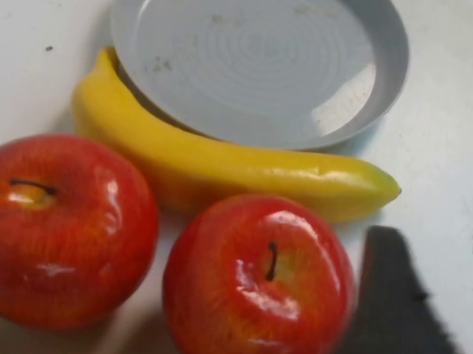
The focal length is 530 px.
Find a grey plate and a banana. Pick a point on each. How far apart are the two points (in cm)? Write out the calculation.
Grey plate: pixel (258, 40), depth: about 34.5 cm
Banana: pixel (222, 165), depth: about 25.6 cm
Gap in the image plane: about 8.0 cm
Depth gap = 34.5 - 25.6 = 8.9 cm
Straight-line distance = sqrt(gap in the image plane^2 + depth gap^2) = sqrt(8.0^2 + 8.9^2) = 12.0 cm
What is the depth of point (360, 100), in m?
0.331
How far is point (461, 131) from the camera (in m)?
0.332
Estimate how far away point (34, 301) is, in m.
0.191
